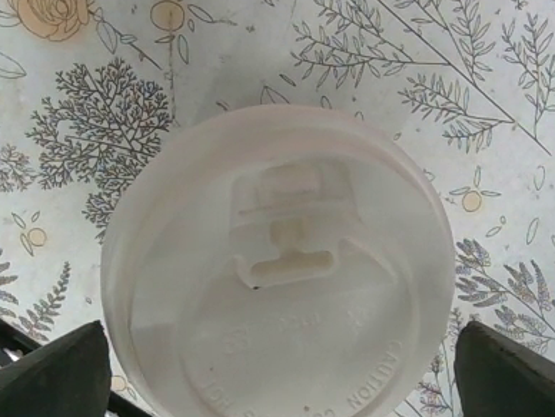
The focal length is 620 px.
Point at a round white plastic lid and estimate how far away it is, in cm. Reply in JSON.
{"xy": [276, 247], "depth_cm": 13.7}
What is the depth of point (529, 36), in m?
0.26
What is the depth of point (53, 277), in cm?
25.8
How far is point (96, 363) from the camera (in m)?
0.14
